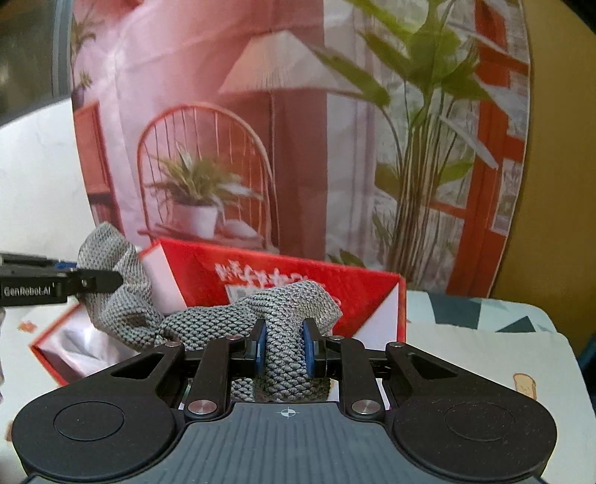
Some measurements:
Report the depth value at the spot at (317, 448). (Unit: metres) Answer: 0.044 m.
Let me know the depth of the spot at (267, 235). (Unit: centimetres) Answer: 64.3 cm.
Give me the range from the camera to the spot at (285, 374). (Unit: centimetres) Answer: 11.2 cm.
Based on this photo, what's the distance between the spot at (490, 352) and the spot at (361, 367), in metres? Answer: 0.366 m.
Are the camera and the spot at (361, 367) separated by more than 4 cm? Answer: Yep.
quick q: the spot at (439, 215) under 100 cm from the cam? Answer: Yep.
